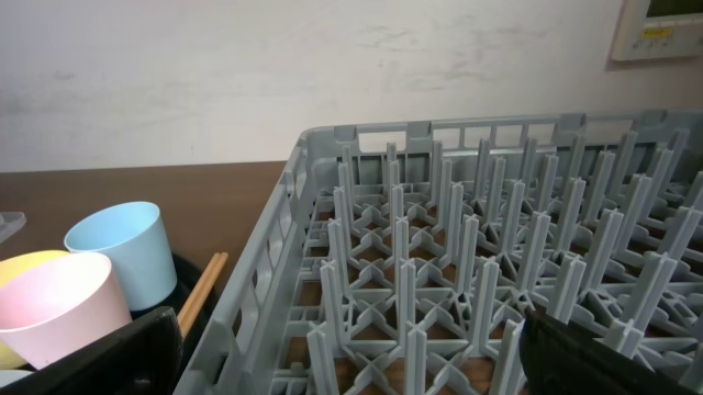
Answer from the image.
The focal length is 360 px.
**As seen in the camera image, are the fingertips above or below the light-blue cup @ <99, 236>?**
Below.

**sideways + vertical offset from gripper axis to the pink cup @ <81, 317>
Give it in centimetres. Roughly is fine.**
18 centimetres left, 10 centimetres down.

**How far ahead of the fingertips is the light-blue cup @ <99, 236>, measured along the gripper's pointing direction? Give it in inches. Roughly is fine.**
8 inches.

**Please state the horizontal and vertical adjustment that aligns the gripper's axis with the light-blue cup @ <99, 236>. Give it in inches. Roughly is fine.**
9 inches left, 4 inches down.

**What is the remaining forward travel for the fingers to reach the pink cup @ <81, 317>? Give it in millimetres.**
111 millimetres.

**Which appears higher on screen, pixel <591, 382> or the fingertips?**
The fingertips.

